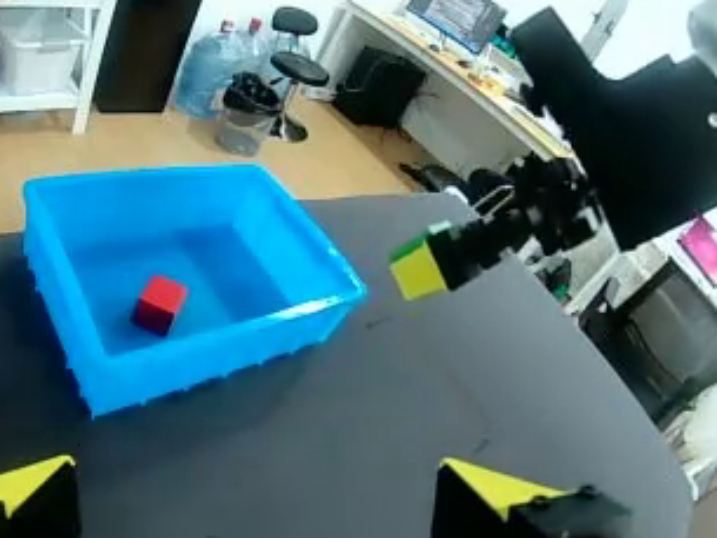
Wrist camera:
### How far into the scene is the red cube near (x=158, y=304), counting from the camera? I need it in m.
It's 0.324 m away.

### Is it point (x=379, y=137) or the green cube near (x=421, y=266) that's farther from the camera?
Point (x=379, y=137) sits farther back.

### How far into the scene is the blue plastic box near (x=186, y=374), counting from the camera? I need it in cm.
Roughly 30.6 cm.

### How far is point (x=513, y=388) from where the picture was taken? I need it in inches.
About 21.2 in from the camera.

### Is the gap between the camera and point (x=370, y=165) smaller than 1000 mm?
No

